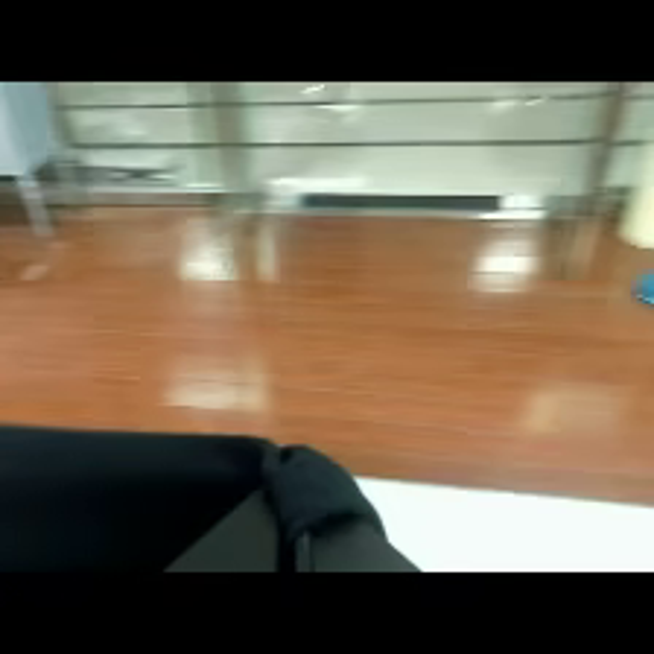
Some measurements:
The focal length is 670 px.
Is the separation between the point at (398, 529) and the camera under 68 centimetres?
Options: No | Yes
No
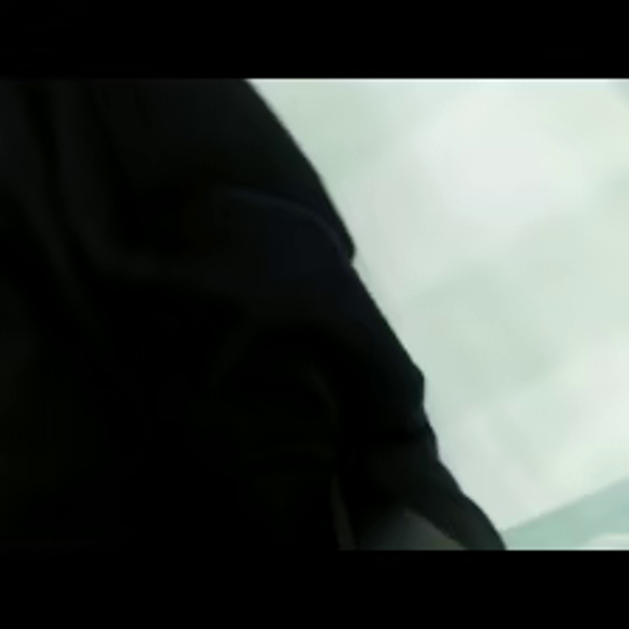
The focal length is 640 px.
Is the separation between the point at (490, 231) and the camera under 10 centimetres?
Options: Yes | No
No
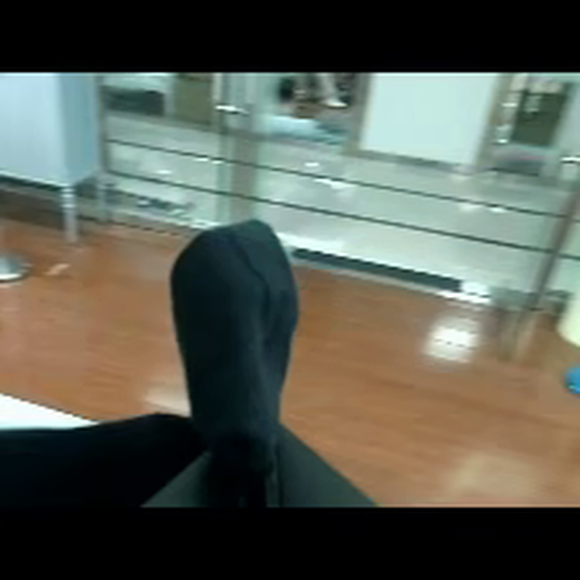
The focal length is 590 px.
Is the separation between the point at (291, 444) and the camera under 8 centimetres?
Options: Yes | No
No
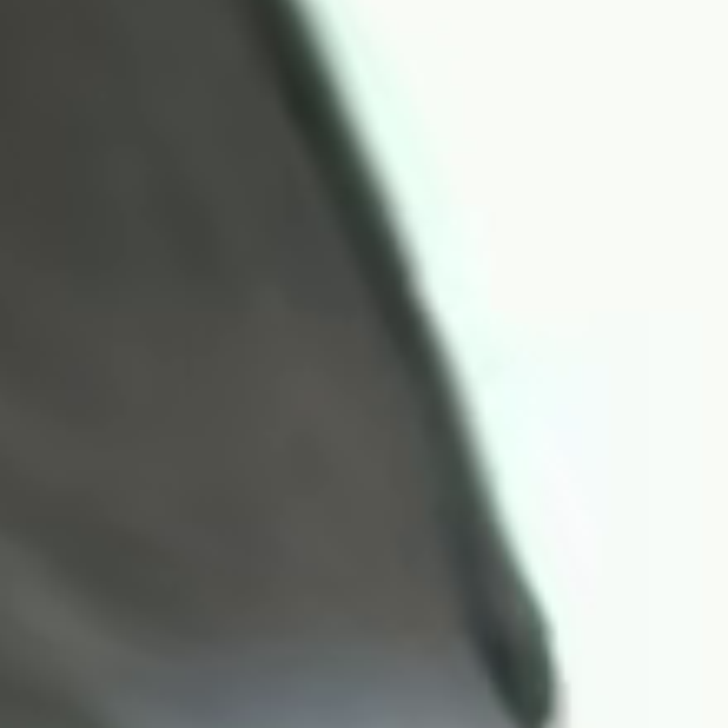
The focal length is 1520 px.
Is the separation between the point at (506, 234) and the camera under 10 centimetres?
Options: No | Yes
No
